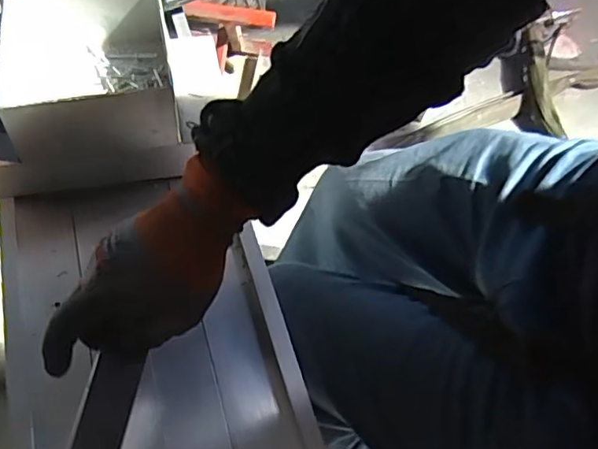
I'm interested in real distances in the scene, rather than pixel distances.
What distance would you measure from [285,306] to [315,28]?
26.3cm

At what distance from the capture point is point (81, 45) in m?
0.59

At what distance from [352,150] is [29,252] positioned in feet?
1.12

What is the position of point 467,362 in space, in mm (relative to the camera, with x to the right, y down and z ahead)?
(131, 110, 478)

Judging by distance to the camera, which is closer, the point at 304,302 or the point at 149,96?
the point at 149,96

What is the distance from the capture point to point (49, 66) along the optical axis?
1.963ft

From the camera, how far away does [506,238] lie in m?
0.53

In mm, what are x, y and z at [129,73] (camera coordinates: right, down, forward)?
(-177, -156, 576)

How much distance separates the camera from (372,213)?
2.199ft

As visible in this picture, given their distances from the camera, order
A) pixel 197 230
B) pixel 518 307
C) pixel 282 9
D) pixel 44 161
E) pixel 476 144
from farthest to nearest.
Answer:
pixel 282 9 > pixel 476 144 > pixel 44 161 > pixel 518 307 > pixel 197 230

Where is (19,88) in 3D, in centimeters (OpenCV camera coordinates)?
(-31.5, -15.2, 60.9)

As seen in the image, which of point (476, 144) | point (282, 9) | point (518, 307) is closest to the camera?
point (518, 307)

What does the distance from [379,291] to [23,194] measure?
364mm

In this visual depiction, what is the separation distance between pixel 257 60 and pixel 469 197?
0.94m

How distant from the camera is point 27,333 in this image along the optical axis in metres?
0.50

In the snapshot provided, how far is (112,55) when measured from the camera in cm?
58.7

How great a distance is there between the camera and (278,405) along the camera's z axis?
493 mm

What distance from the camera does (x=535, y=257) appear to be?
493mm

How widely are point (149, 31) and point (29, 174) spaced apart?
8.05 inches

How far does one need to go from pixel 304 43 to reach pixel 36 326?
1.121 ft

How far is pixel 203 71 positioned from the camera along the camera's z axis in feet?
4.29

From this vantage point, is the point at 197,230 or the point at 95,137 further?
the point at 95,137

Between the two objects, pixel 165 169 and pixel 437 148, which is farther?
pixel 437 148
